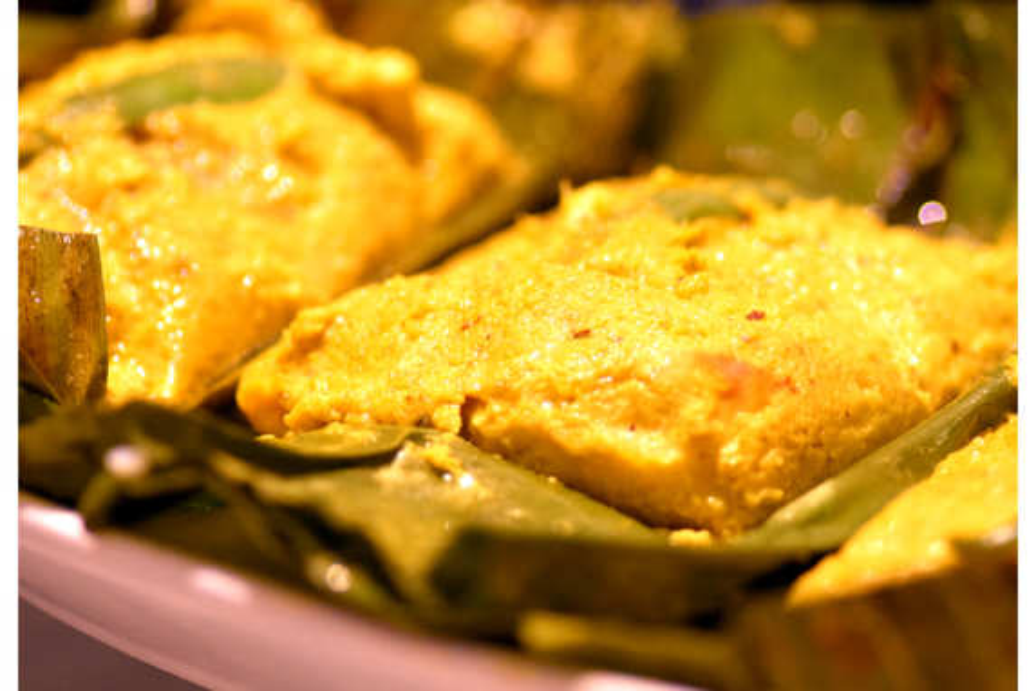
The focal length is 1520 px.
So how far away from us is the steamed fish parcel at (662, 342) in this picture?
0.188 m

Checking: how far is pixel (671, 283) from my camera right now?
0.202 m

What's the range from the camera to pixel (461, 498)?
0.178 m

Give me the depth of pixel (208, 351).
0.216 m

From this vantage point, how far off is pixel (445, 328)?
0.200 m

How long would a straight line from the steamed fish parcel at (662, 342) to pixel (208, 351) be?
0.068 m

